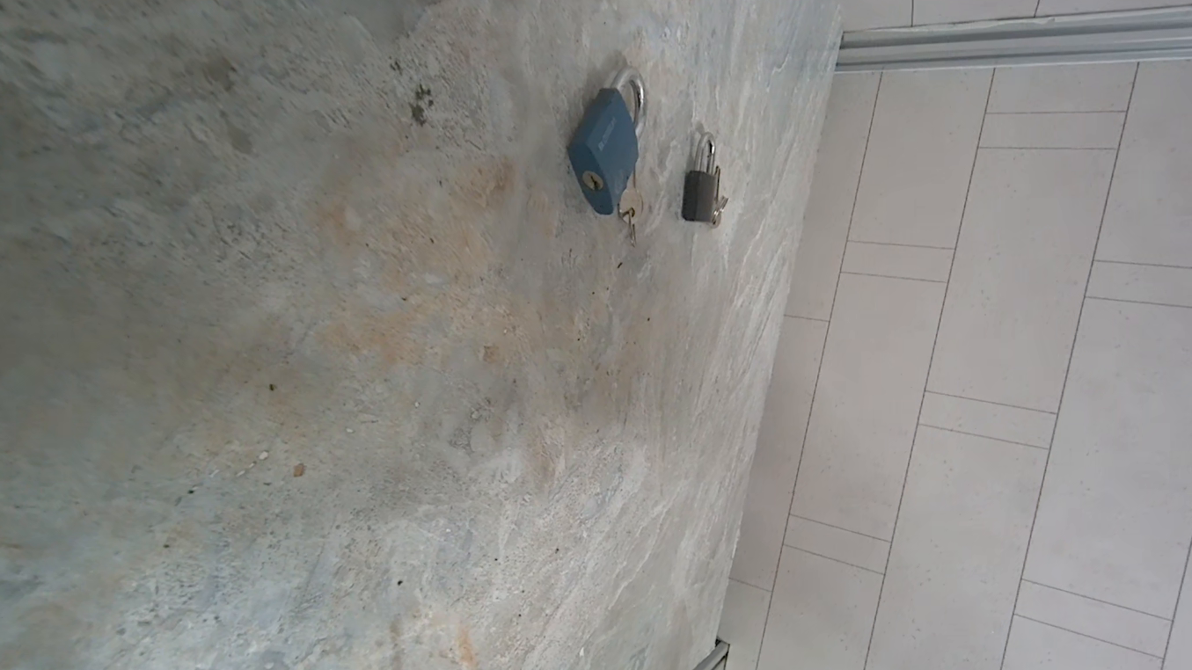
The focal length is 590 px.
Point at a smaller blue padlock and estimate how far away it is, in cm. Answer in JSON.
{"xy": [603, 148], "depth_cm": 25.8}
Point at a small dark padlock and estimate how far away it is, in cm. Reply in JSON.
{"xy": [702, 187], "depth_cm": 38.1}
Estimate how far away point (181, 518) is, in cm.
14.5
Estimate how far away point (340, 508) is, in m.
0.187
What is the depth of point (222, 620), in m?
0.159
